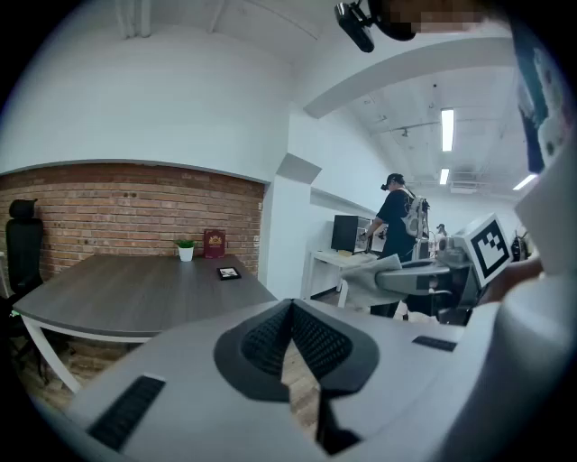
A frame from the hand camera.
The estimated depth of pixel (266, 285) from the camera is 1161 millimetres.
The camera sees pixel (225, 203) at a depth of 1077 millimetres.
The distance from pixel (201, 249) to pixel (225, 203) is 433 millimetres.
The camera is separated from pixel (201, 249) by 999 millimetres.
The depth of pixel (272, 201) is 1109 millimetres.
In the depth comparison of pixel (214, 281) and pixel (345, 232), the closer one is pixel (214, 281).
